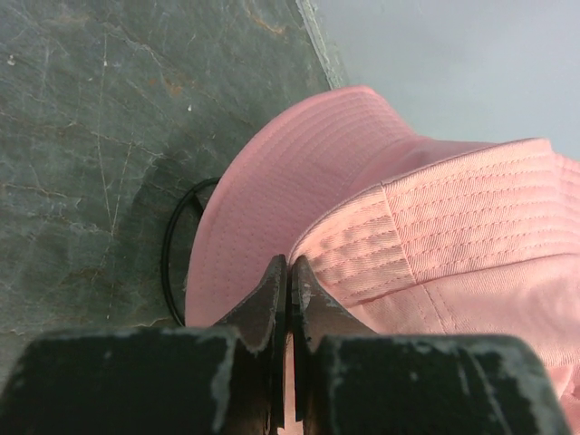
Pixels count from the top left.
Operator: In the actual world, the surface at (207,239) is how far from the surface at (370,76)?
Robot: 46.0cm
Operator: Find the distance between the surface at (418,77) and the camera.
Robot: 51.9cm
Operator: What's the depth of the surface at (120,314) in this frame?
Robot: 22.3cm
Operator: I want to know how far the surface at (370,76) is from the camera.
Robot: 53.5cm
